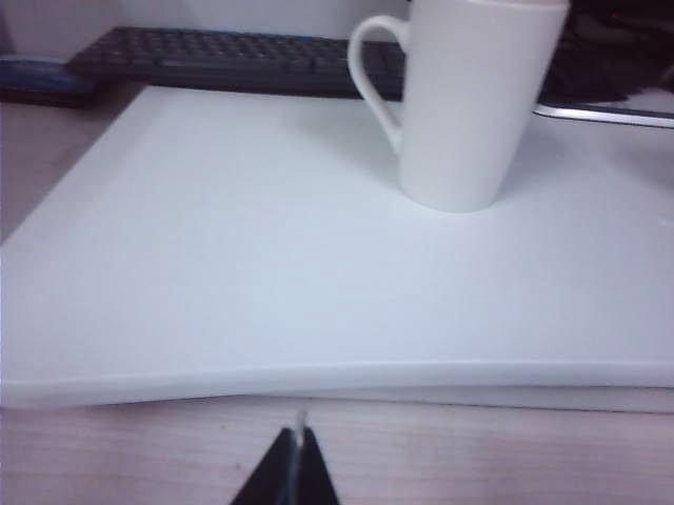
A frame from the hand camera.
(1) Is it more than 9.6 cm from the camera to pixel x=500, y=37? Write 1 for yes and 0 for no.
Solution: 1
